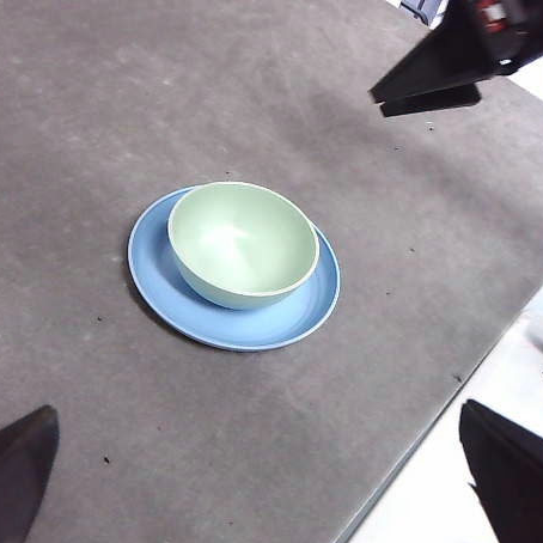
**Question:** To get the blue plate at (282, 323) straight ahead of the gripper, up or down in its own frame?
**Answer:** Shift down.

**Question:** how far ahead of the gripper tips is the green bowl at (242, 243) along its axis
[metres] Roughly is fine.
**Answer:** 0.41 metres.

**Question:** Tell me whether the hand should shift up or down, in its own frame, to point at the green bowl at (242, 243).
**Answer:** Shift down.

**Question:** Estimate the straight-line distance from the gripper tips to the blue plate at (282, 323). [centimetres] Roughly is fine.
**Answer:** About 37 centimetres from the blue plate at (282, 323).

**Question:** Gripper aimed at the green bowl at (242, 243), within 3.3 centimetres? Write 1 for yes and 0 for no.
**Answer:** 0

